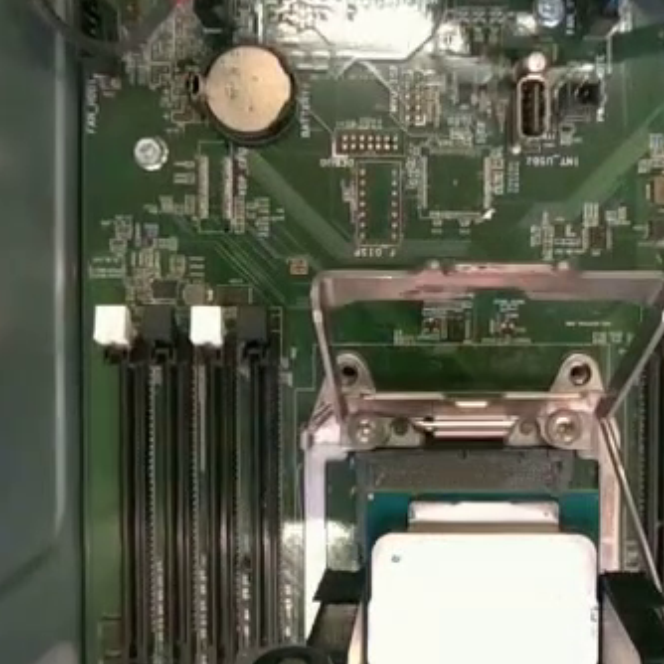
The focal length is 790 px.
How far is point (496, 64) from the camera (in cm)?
19.1
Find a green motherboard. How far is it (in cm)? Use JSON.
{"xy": [460, 181], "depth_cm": 19.1}
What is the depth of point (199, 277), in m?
0.19
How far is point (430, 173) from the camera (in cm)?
19.1
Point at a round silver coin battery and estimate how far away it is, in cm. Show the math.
Position in the image: (247, 94)
Opposite edges: (214, 56), (284, 126)
Size in pixels = √((284 - 214)² + (126 - 56)²) = 99 px
Real size ≈ 2.3 cm
Distance = focal length · real size / size in pixels = 790 · 2.3 / 99 = 18.4 cm
